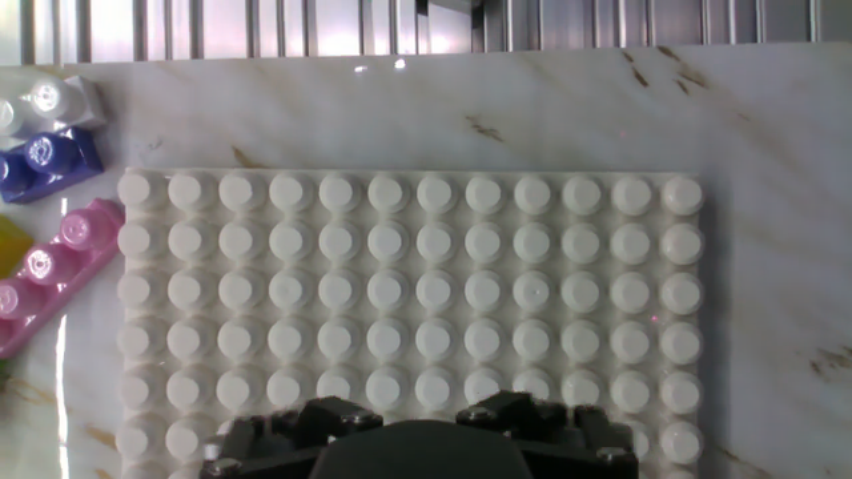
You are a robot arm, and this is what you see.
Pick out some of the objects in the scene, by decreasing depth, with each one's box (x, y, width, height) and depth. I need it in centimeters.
yellow toy brick: [0, 214, 33, 64]; 40.8 cm
white toy brick: [29, 76, 76, 53]; 39.6 cm
white building block baseplate: [117, 169, 586, 310]; 38.9 cm
blue toy brick: [0, 126, 104, 78]; 38.6 cm
pink toy brick: [0, 200, 125, 158]; 38.5 cm

